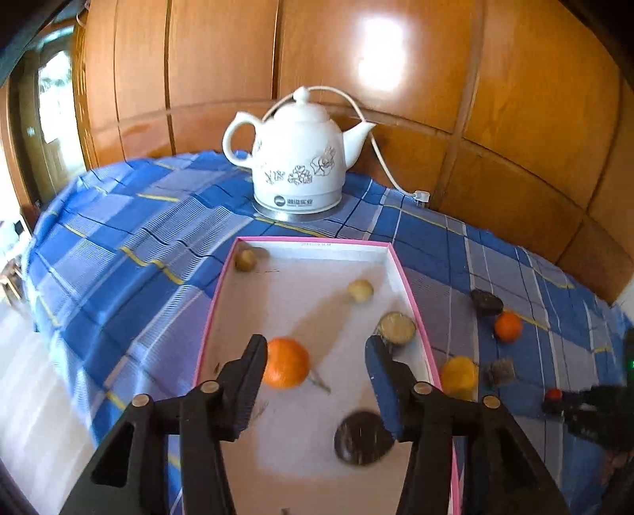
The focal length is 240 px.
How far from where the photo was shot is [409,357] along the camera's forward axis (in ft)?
0.69

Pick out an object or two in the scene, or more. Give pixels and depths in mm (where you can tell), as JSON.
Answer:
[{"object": "tan round fruit", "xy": [359, 290], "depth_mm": 256}, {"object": "pink-rimmed tray", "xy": [412, 293]}]

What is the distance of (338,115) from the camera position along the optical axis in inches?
16.50

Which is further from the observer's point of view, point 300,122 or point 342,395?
point 300,122

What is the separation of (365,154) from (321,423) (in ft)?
1.59

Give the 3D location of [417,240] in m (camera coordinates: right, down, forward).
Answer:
(0.163, -0.057, 0.359)

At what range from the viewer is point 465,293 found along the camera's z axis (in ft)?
0.95

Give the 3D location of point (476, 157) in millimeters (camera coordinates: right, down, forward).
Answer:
(321, -236, 363)

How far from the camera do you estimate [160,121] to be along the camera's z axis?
0.55m

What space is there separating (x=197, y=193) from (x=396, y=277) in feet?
1.18

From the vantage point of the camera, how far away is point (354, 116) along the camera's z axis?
1.346 ft

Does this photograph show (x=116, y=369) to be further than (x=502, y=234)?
No

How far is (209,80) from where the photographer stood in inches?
16.90

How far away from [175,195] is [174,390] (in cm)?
40.2

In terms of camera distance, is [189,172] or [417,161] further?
[189,172]

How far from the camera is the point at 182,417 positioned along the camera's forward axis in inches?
2.25

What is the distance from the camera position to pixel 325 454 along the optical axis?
0.15 metres

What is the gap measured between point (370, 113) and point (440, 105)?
0.468ft
